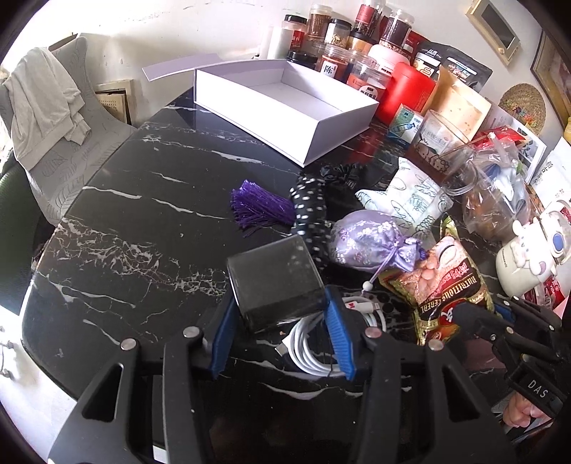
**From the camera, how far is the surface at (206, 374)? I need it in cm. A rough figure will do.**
approximately 6 cm

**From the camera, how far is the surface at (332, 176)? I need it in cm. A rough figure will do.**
approximately 22 cm

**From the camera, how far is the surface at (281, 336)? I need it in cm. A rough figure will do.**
approximately 14 cm

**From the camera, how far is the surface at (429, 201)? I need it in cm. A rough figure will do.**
approximately 19 cm

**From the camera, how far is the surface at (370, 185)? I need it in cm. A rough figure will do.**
approximately 26 cm

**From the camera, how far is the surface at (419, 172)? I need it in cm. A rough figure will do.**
approximately 21 cm

